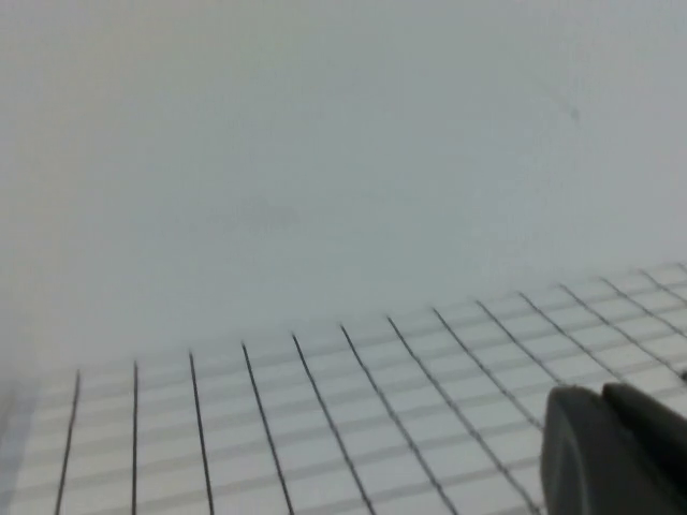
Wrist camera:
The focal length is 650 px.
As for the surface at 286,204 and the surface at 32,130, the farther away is the surface at 286,204.
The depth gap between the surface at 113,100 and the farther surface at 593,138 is 137 millimeters.
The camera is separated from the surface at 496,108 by 533 millimeters.
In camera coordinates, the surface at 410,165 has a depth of 530 millimeters.
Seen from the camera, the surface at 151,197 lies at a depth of 474 millimeters.
